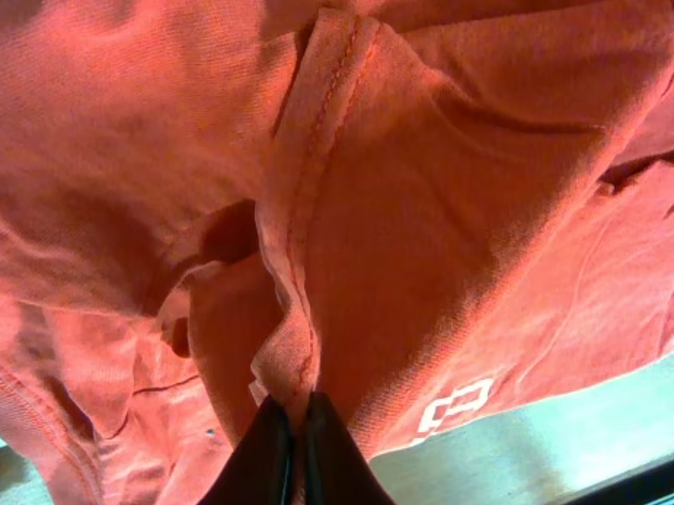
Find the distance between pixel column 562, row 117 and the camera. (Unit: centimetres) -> 16.3 cm
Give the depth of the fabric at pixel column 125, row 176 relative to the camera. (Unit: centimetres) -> 13.7 cm
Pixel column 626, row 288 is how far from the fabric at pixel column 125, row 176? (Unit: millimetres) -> 239 mm
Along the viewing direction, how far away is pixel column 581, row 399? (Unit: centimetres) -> 31.9 cm
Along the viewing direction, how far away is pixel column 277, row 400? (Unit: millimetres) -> 87 mm
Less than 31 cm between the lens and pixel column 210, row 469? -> yes
